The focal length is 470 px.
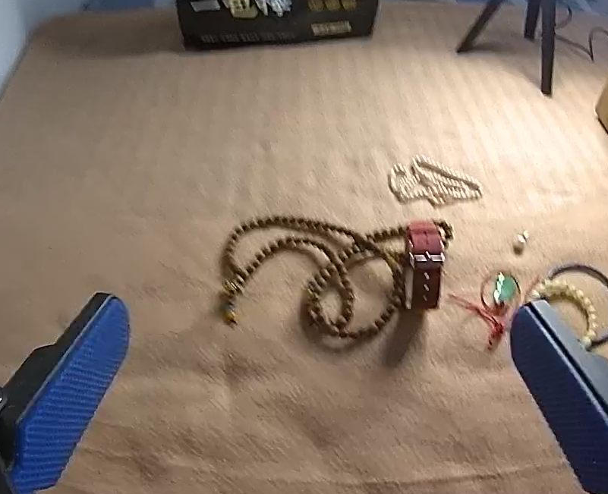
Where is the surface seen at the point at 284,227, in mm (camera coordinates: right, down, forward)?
(-15, -15, 354)

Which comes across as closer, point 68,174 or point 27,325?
point 27,325

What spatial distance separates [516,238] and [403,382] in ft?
0.490

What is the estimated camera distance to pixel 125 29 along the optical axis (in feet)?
1.766

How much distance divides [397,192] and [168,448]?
257 mm

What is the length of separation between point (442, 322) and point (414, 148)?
174 mm

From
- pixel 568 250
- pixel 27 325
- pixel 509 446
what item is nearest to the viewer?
pixel 509 446

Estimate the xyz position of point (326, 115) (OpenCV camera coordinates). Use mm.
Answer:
(22, -125, 434)

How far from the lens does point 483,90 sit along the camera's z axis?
1.520ft

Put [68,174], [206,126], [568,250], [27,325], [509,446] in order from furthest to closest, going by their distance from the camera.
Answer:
[206,126]
[68,174]
[568,250]
[27,325]
[509,446]

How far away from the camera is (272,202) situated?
1.207ft

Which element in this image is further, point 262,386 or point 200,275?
point 200,275

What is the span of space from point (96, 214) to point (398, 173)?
25.6 centimetres

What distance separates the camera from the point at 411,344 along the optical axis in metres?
0.295

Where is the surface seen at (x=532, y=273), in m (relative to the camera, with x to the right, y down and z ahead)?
(0.170, 0.025, 0.322)

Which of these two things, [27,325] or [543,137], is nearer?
[27,325]

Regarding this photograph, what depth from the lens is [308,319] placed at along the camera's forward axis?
30.8cm

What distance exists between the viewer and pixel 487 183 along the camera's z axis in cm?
37.9

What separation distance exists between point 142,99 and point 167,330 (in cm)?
26.7

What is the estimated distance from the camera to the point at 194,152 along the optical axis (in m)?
0.403

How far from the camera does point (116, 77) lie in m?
0.476

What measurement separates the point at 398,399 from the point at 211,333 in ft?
0.414

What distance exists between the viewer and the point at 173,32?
0.532m
